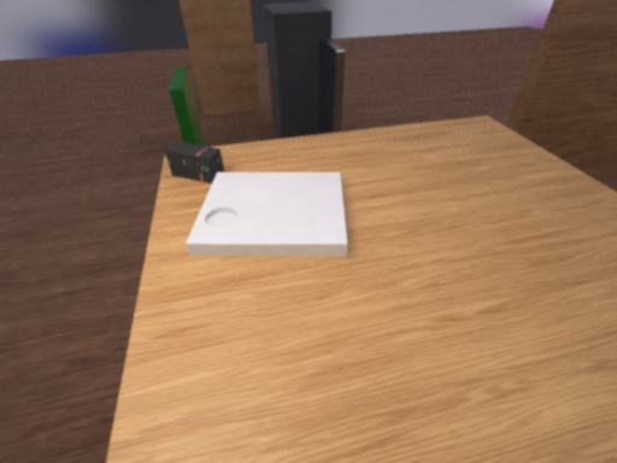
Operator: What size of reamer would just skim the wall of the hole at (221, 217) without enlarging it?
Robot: 4.8 centimeters
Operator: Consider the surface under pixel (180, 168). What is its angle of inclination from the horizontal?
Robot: 90 deg
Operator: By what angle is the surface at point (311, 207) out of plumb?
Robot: 90 deg
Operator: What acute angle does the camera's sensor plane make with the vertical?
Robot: 40 deg
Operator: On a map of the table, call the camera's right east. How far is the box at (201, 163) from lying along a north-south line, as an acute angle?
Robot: 70 deg
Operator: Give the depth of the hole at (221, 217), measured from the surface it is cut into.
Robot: 1.0 centimeters
